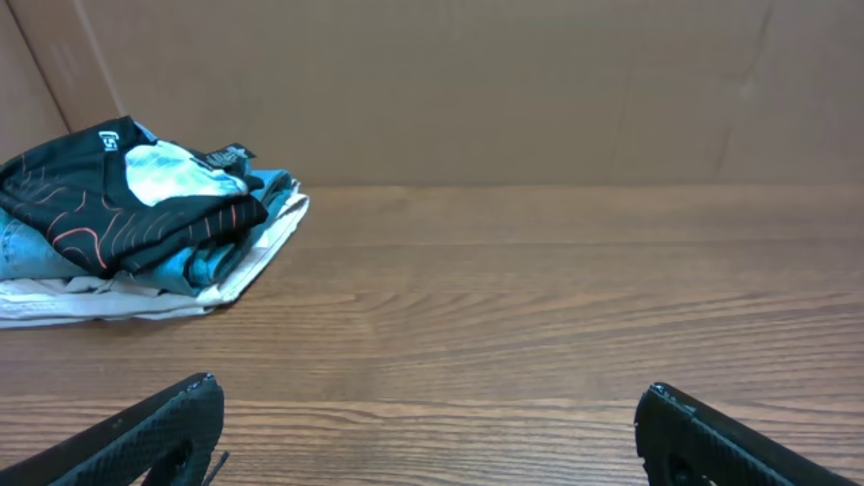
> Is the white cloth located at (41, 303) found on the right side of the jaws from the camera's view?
No.
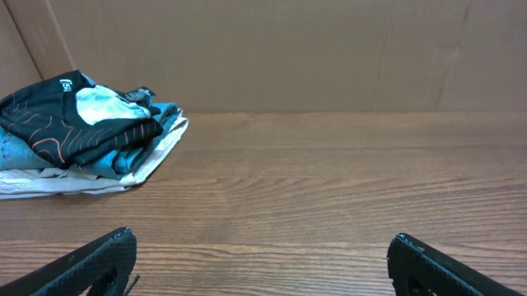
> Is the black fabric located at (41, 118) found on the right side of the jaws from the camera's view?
No.
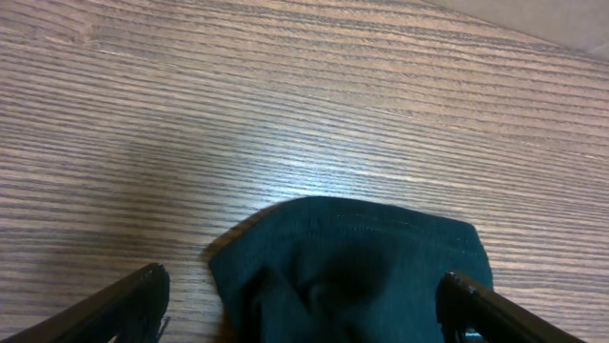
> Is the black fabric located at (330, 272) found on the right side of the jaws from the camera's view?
Yes.
